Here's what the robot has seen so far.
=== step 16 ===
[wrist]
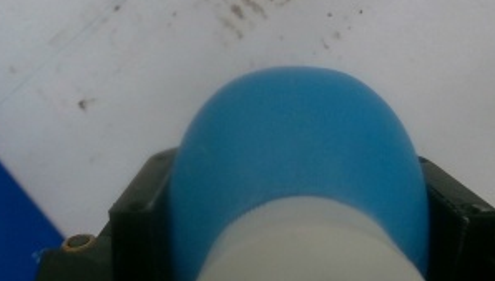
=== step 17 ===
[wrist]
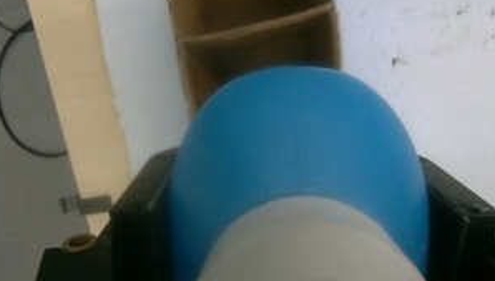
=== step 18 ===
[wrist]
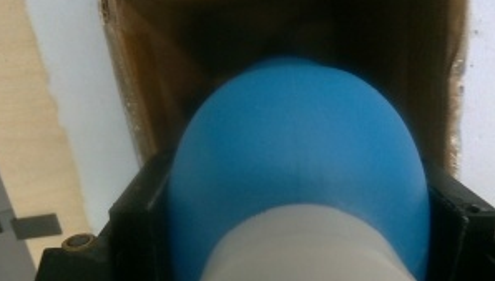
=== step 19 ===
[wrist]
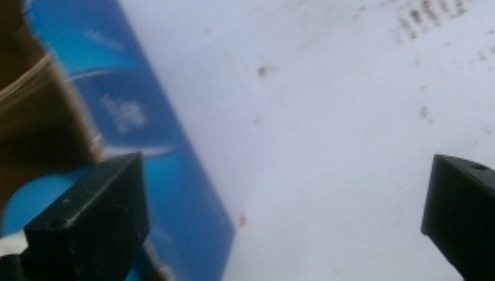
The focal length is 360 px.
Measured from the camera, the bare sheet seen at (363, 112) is 0.315 meters away.
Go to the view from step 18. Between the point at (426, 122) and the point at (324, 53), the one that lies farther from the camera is the point at (324, 53).
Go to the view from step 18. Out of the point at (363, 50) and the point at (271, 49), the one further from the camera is the point at (271, 49).
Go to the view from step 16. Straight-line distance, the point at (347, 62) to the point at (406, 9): 0.052 meters.
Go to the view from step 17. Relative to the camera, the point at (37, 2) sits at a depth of 0.415 meters.
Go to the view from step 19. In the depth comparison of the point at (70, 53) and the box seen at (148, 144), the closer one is the point at (70, 53).
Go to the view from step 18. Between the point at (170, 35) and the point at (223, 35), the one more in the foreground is the point at (170, 35).
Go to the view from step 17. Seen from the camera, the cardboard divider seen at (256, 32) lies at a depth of 0.230 meters.
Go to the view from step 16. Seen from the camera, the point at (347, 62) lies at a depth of 0.261 meters.
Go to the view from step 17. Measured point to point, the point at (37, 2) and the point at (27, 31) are 0.782 meters apart.
